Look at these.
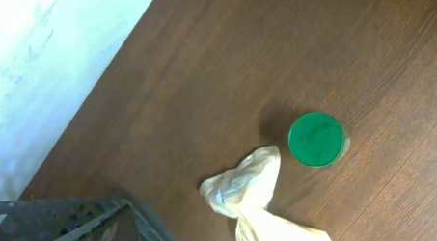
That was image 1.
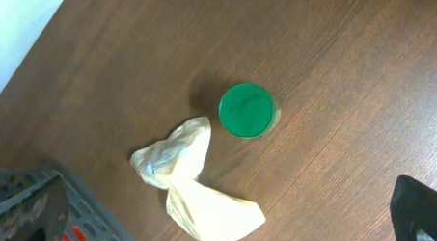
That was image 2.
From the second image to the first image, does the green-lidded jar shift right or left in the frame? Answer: right
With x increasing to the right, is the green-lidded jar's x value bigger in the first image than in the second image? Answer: yes
